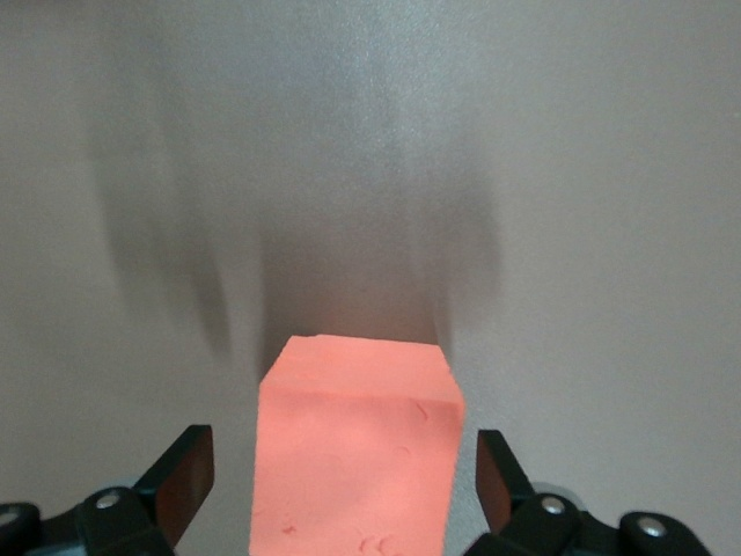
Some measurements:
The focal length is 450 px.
the orange block separation from fingertips: 3 centimeters.
